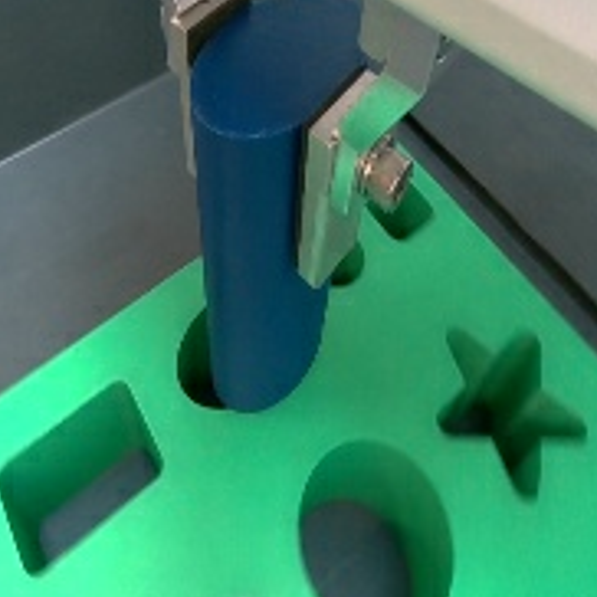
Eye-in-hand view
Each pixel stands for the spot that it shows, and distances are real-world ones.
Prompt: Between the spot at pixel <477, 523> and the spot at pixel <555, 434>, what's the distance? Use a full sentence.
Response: In the real scene, the spot at pixel <477, 523> and the spot at pixel <555, 434> are separated by 0.054m, point to point.

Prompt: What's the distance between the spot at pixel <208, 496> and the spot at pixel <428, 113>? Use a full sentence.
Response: The actual distance between the spot at pixel <208, 496> and the spot at pixel <428, 113> is close to 0.242m.

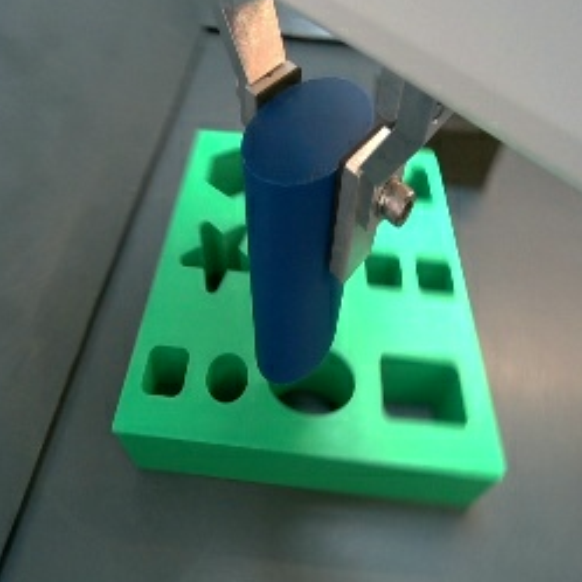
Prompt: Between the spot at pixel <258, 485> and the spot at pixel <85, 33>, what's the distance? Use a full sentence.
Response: In the real scene, the spot at pixel <258, 485> and the spot at pixel <85, 33> are separated by 0.340m, point to point.

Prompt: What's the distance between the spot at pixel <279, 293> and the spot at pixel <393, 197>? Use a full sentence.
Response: The actual distance between the spot at pixel <279, 293> and the spot at pixel <393, 197> is close to 0.051m.

